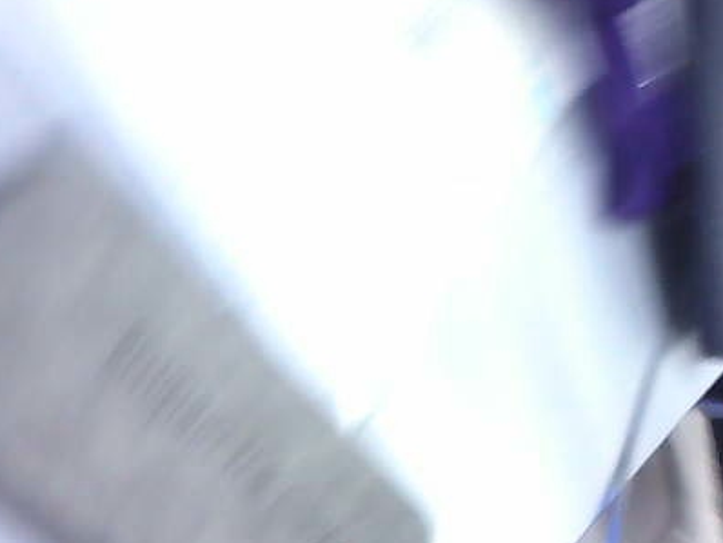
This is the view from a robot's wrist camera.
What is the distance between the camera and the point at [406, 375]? about 308 mm
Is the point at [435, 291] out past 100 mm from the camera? yes
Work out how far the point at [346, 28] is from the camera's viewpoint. about 292 mm
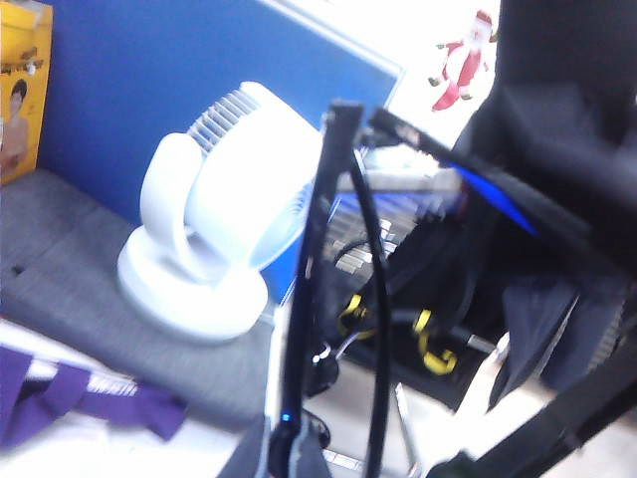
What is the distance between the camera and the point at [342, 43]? about 659 mm
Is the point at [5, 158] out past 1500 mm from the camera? no
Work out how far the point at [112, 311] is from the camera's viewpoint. about 528 mm
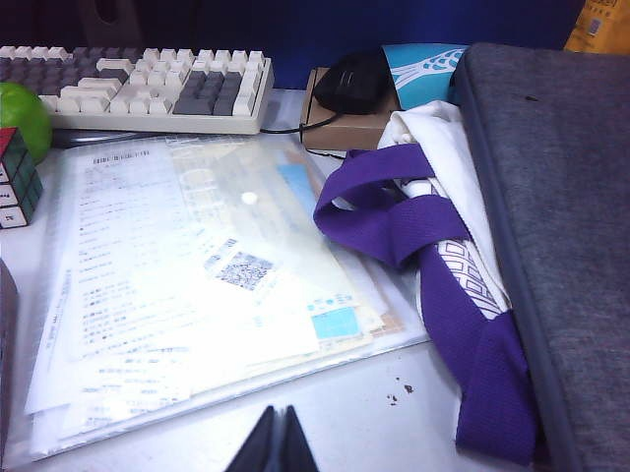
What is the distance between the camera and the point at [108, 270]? about 289 mm
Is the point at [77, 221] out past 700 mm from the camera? no
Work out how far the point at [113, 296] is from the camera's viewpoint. about 270 mm
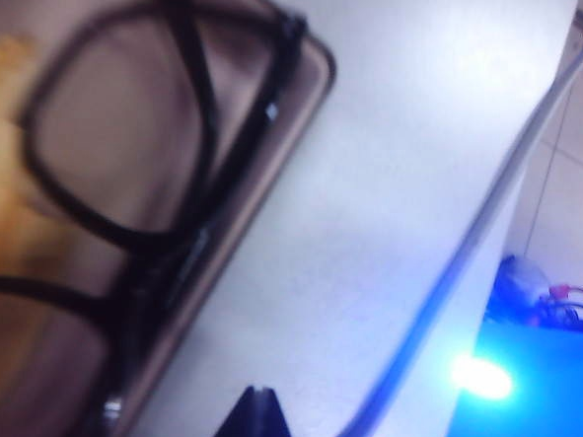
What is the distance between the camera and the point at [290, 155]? about 135 mm
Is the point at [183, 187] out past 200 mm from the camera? no
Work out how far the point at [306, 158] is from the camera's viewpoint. about 137 mm
